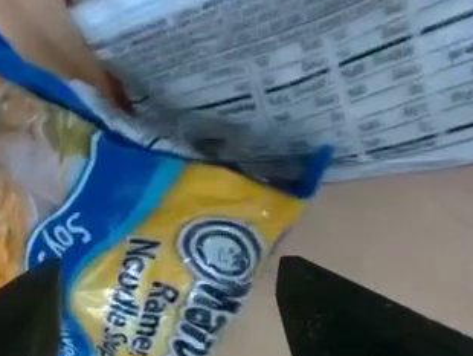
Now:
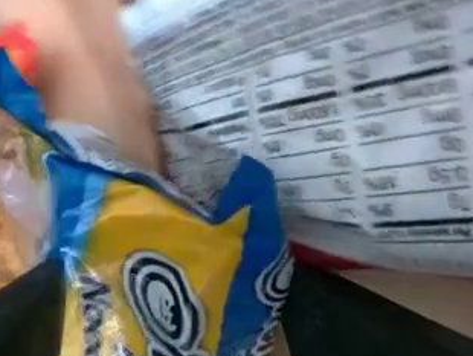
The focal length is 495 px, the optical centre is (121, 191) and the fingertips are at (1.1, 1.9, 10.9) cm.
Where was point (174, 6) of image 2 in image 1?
[150, 6]
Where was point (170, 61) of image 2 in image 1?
[156, 54]
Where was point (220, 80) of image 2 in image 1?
[218, 69]
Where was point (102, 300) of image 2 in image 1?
[148, 252]
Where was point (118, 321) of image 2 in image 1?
[162, 267]
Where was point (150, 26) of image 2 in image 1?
[122, 22]
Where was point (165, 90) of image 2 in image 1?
[157, 79]
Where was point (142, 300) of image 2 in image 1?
[195, 250]
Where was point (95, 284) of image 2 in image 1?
[144, 243]
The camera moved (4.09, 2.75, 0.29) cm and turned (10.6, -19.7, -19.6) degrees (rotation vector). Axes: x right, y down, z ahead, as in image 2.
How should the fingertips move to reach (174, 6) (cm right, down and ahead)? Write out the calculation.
In image 1: (150, 6)
Lens distortion: small
Corrected for the turn = (150, 6) rotated by (-10.6, 19.7, 19.6) degrees = (373, 142)
Shift in x = 373 - 174 = 199 px
Pixels from centre = 373 - 121 = 252 px
Depth = (focal length * move right - pixels from centre * move ahead) / shift = (495 * 4.09 - 252 * 0.29) / 199 = (2024.55 - 73.08) / 199 = 1951.47 / 199 = 9.8 cm
Right of the camera = (x - centre x) * depth / focal length = (174 - 121) * 9.8 / 495 = 1.0 cm
Down from the camera = (y - centre y) * depth / focal length = (6 - 191) * 9.8 / 495 = -3.7 cm
From the fingertips = (right, down, depth) - fingertips = (1.0, -3.7, 9.8) - (1.1, 1.9, 10.9) = (-0.1, -5.6, -1.1) cm
Between the fingers? no
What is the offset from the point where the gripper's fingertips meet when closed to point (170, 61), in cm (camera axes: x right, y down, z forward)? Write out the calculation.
In image 1: (156, 54)
Lens distortion: small
Corrected for the turn = (156, 54) rotated by (-10.6, 19.7, 19.6) degrees = (365, 190)
Shift in x = 365 - 170 = 195 px
Pixels from centre = 365 - 121 = 244 px
Depth = (focal length * move right - pixels from centre * move ahead) / shift = (495 * 4.09 - 244 * 0.29) / 195 = (2024.55 - 70.76) / 195 = 1953.79 / 195 = 10.0 cm
Right of the camera = (x - centre x) * depth / focal length = (170 - 121) * 10.0 / 495 = 1.0 cm
Down from the camera = (y - centre y) * depth / focal length = (61 - 191) * 10.0 / 495 = -2.6 cm
From the fingertips = (right, down, depth) - fingertips = (1.0, -2.6, 10.0) - (1.1, 1.9, 10.9) = (-0.1, -4.5, -0.9) cm
Between the fingers? no
